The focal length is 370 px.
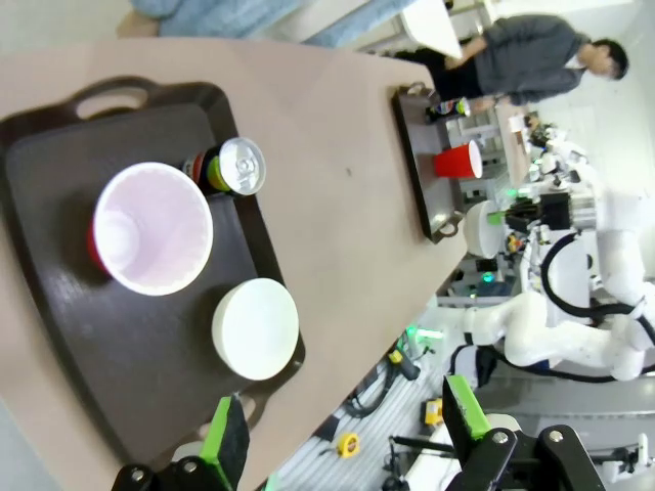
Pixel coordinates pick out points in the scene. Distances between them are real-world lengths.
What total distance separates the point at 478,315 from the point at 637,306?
514 millimetres

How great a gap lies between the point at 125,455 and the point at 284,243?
1.105ft

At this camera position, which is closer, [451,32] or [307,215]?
[307,215]

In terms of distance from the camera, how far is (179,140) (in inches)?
15.17

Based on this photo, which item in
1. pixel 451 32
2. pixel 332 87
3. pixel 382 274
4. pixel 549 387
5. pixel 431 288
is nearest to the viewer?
pixel 332 87

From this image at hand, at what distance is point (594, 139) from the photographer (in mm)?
3454

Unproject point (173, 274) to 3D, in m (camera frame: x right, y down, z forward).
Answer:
(-0.122, 0.019, 0.278)

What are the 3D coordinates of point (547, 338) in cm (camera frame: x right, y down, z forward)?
(56.2, 22.2, 81.8)

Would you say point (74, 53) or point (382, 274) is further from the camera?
point (382, 274)

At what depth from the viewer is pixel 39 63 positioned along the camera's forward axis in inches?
9.78

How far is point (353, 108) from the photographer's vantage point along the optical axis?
2.199 ft

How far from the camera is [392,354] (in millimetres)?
952

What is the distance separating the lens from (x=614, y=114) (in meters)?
3.15

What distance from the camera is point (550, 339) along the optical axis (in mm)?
811

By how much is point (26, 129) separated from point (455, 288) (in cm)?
309.3

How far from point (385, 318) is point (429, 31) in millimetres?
1048

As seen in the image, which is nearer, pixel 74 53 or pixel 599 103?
pixel 74 53

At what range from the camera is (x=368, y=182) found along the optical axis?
693 mm

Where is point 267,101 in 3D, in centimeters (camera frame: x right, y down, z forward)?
(-8.5, -21.3, 49.6)

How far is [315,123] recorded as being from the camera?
579 mm

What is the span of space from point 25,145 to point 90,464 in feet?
1.02

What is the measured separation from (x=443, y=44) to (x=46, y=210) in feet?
4.71

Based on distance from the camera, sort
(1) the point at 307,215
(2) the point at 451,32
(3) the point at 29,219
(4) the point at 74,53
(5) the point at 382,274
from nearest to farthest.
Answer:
(3) the point at 29,219 → (4) the point at 74,53 → (1) the point at 307,215 → (5) the point at 382,274 → (2) the point at 451,32
